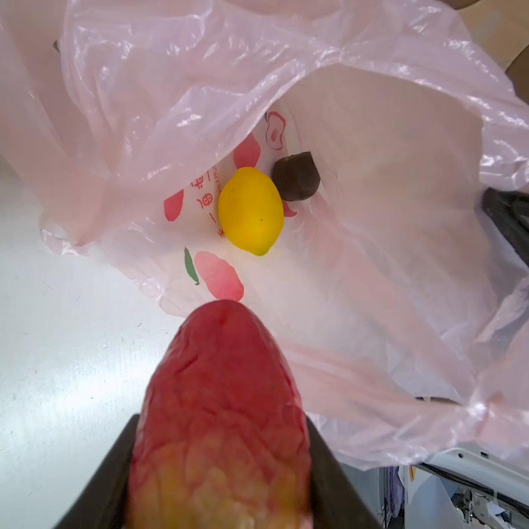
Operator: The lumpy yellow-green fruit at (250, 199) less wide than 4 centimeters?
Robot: no
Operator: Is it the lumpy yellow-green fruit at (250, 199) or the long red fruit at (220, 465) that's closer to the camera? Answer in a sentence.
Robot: It looks like the long red fruit is nearer.
